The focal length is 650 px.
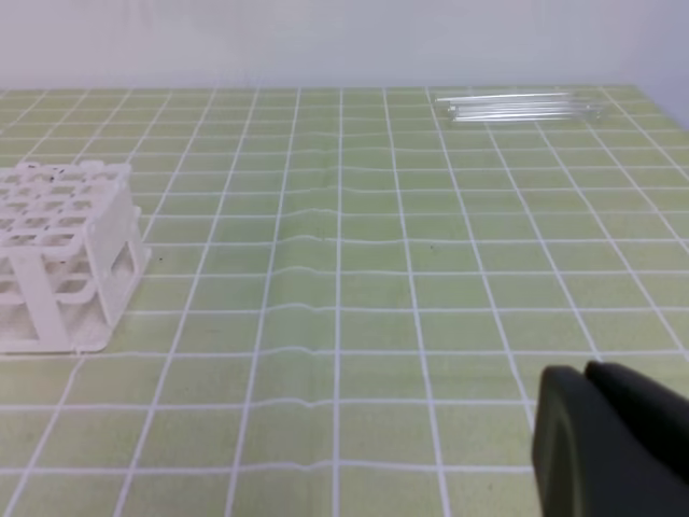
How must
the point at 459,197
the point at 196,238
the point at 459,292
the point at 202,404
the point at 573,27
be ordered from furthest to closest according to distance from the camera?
the point at 573,27 > the point at 459,197 > the point at 196,238 > the point at 459,292 > the point at 202,404

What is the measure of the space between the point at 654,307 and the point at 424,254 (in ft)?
0.468

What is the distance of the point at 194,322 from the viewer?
38.4 cm

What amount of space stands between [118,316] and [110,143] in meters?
0.279

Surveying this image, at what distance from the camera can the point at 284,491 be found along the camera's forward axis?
285 millimetres

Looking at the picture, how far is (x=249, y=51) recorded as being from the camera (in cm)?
73.0

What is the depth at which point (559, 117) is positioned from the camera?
2.151 ft

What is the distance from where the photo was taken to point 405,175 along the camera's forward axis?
55.0 cm

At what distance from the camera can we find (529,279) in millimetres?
418

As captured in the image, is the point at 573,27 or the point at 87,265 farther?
the point at 573,27

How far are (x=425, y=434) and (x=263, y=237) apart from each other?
20.9 centimetres

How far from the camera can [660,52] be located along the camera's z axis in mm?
722

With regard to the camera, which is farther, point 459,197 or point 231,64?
point 231,64

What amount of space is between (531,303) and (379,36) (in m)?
0.431

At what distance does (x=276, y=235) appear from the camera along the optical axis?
46.8 centimetres

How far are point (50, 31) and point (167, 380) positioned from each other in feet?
1.783

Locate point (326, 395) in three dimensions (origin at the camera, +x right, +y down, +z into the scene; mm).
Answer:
(-3, 61, 333)

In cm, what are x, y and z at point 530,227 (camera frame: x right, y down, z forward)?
(14.2, -3.5, 47.4)

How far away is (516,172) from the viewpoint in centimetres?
55.2

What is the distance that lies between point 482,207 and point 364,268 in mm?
127

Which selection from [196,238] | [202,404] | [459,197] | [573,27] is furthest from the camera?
[573,27]

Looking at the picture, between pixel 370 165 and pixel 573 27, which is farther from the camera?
pixel 573 27

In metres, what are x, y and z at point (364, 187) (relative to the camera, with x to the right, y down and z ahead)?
(0.025, -0.072, 0.531)
